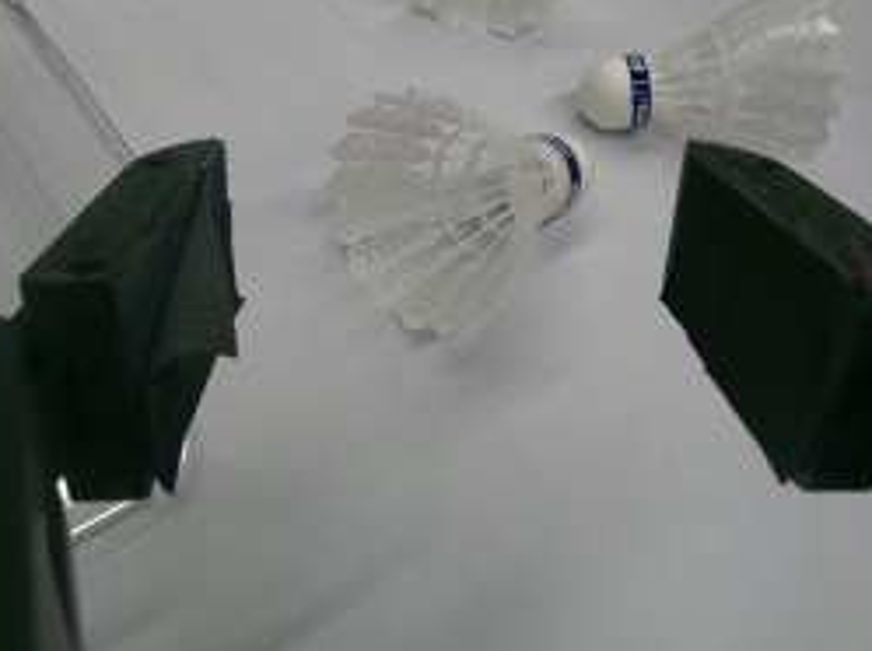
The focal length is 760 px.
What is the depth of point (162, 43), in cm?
26.4
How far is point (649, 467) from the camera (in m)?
0.193
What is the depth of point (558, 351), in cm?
21.1
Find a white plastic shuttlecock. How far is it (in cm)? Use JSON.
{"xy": [733, 89], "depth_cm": 25.3}
